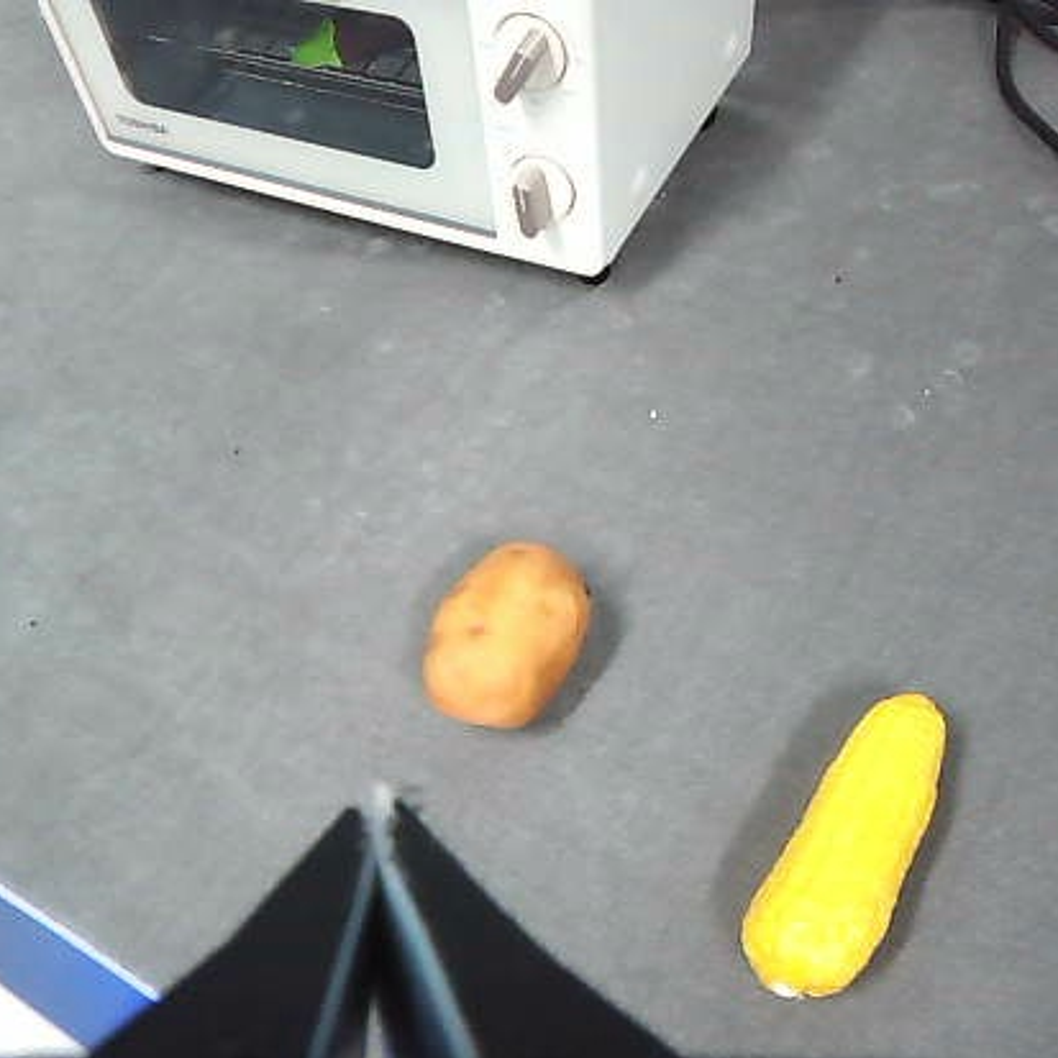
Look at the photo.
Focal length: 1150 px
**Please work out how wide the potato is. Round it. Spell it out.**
Six centimetres

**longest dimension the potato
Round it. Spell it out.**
Nine centimetres

